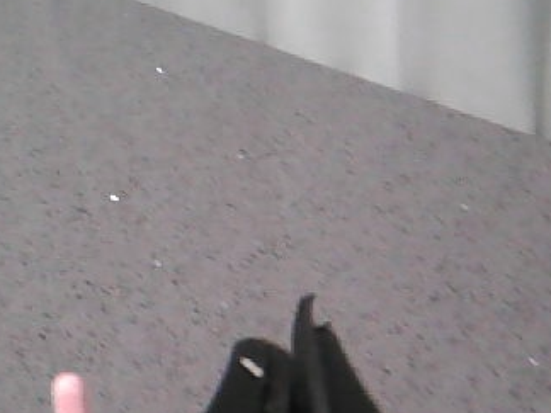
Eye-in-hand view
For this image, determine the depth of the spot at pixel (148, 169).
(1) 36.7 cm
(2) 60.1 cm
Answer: 2
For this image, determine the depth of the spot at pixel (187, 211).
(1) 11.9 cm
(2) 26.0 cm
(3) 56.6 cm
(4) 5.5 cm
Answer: 3
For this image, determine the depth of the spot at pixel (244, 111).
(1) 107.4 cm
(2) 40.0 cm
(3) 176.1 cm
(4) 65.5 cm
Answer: 4
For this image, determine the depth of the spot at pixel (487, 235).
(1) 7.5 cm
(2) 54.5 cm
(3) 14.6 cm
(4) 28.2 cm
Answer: 2
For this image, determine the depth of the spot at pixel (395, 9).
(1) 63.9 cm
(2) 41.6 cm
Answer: 1
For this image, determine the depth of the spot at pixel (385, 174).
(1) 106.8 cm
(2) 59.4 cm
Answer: 2
